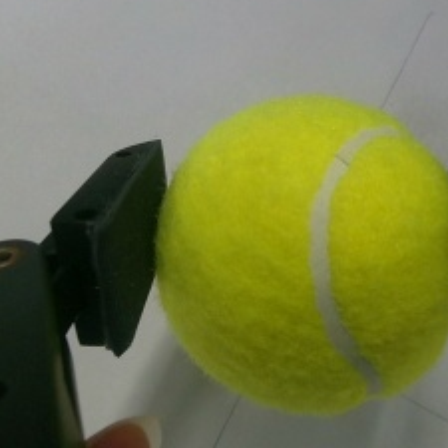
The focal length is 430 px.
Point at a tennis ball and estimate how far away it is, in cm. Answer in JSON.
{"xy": [315, 239], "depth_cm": 5.9}
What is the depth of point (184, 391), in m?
0.137
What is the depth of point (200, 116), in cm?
18.1
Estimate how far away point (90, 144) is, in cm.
16.5
